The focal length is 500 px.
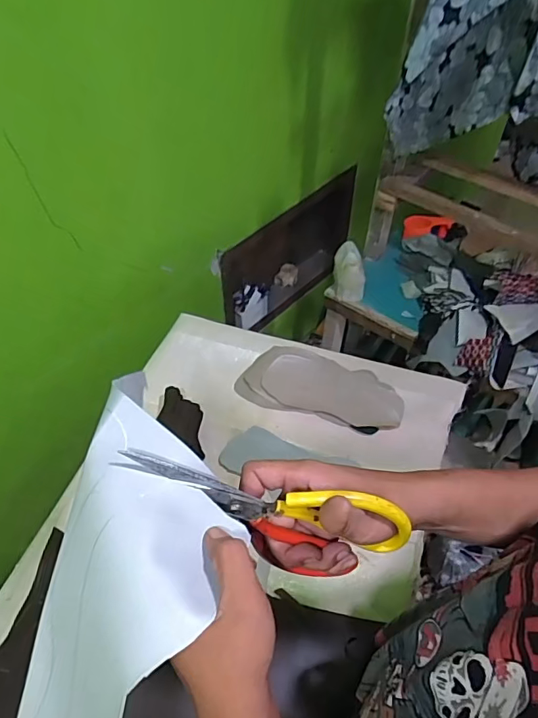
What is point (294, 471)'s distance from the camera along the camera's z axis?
0.368 metres

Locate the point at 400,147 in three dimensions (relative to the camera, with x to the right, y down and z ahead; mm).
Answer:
(270, -416, 1146)

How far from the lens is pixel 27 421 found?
4.055 ft

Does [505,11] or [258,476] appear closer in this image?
[258,476]

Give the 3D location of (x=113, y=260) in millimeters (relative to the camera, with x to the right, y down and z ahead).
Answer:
(-352, -205, 1200)

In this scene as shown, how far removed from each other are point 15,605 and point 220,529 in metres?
0.557

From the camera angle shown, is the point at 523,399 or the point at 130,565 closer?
the point at 130,565

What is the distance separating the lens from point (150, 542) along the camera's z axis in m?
0.295

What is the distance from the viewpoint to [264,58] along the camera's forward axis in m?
1.270

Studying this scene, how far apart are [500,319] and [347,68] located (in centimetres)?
72.3

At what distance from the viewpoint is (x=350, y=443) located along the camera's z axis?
90.9 cm

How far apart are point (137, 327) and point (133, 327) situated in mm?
12

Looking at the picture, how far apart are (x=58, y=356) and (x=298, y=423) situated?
0.640m

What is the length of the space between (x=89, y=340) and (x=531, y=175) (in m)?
1.065

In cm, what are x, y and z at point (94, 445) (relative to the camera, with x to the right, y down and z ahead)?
(-11.5, 5.9, 32.4)

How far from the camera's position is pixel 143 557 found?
0.288 metres

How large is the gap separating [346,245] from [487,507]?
0.994m

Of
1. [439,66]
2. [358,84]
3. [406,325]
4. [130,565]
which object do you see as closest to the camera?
[130,565]

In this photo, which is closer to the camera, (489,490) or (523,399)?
(489,490)

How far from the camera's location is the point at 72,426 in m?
1.320

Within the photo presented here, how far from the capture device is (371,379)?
96.3cm

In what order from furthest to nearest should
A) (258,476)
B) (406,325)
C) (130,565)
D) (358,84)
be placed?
(358,84), (406,325), (258,476), (130,565)

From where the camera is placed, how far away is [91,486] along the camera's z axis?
0.312 meters
